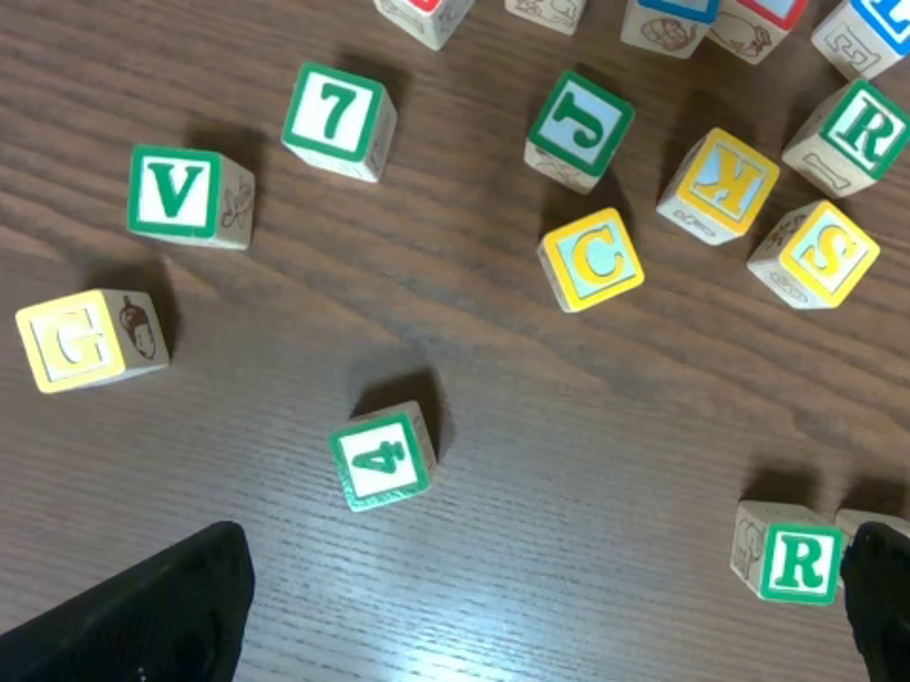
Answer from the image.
> to reach the yellow block located at [831, 252] do the jaws go right?
Yes
> How much further along its pointing direction must the tool tip go to reach the level of the yellow block located at [831, 252]?
The fingertips would come level with the yellow block located at [831, 252] after a forward move of 0.150 meters.
